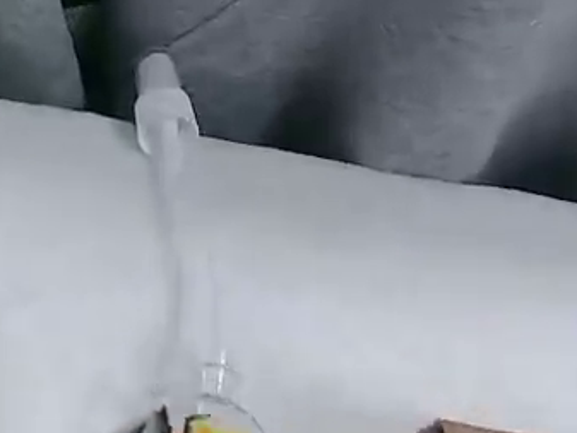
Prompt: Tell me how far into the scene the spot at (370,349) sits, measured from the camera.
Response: Approximately 10.8 inches.

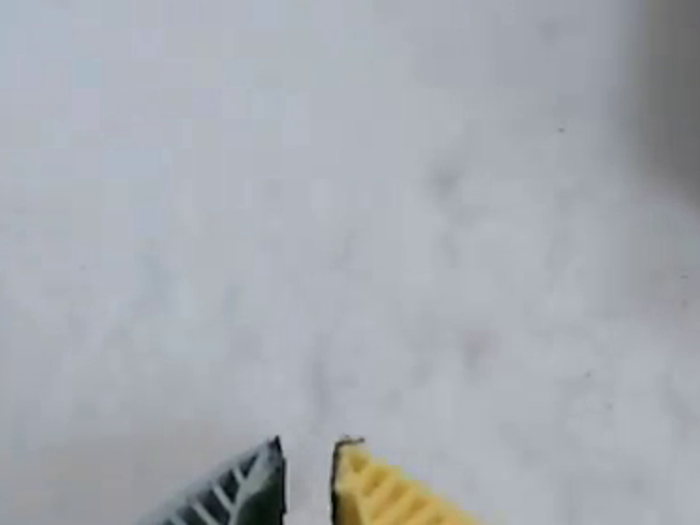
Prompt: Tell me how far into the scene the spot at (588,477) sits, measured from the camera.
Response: Approximately 7.0 inches.

